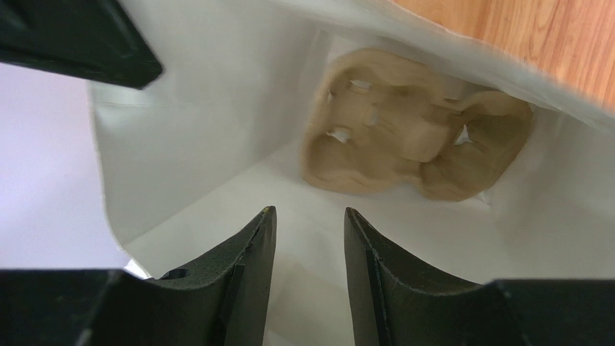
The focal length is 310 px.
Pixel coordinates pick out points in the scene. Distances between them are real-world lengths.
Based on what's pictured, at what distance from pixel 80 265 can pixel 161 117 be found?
620mm

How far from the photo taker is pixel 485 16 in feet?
0.972

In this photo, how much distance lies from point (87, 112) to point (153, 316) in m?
0.638

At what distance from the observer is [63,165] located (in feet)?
1.744

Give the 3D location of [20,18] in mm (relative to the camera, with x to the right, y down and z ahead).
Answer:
(-74, -40, 79)

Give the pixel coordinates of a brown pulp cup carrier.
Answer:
(412, 129)

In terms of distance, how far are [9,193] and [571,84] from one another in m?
0.741

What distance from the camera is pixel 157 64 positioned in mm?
108

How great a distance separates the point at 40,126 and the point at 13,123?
3.2 cm

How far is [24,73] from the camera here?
0.461 meters

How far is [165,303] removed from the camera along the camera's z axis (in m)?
0.042

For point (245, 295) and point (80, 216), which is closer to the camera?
point (245, 295)

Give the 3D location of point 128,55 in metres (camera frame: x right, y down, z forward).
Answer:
(-0.059, -0.039, 0.099)

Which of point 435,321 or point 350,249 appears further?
point 350,249

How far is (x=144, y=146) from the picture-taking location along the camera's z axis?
13.6cm

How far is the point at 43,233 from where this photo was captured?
0.529m

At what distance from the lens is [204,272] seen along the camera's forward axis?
7.3 cm

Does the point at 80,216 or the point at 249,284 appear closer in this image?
the point at 249,284
